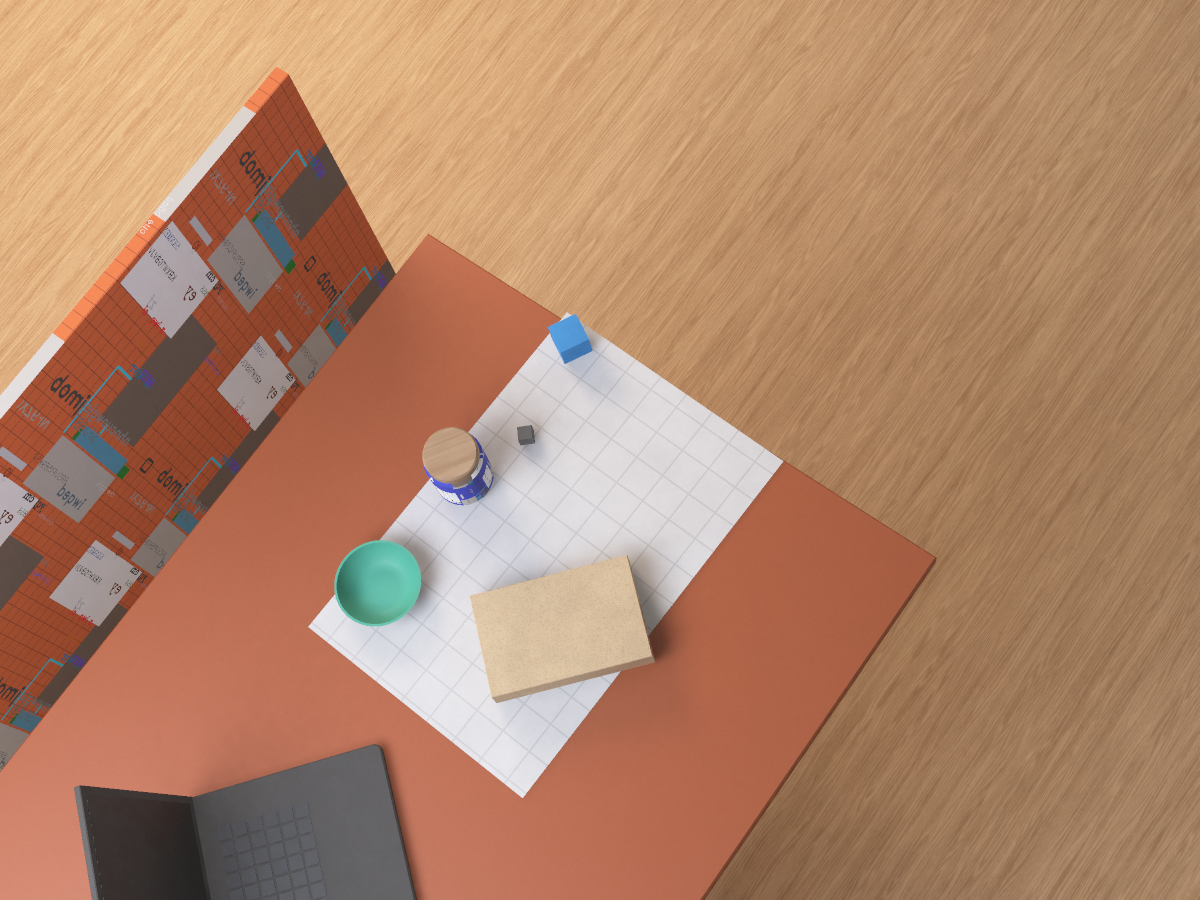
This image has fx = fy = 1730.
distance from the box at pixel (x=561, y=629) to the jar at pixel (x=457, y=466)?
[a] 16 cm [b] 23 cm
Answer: b
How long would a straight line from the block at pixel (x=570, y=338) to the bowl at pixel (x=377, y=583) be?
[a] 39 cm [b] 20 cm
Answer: a
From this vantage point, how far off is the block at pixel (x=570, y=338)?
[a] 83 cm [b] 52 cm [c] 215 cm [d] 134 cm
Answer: c
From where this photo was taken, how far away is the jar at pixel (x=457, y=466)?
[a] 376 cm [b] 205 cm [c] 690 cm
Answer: b
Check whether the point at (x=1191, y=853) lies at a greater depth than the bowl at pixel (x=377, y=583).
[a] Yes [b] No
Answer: a
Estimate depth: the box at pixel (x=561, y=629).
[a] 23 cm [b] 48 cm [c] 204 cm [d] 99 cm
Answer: c
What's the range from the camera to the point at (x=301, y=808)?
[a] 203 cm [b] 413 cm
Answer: a
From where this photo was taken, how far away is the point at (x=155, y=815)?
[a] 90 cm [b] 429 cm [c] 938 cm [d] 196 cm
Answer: d
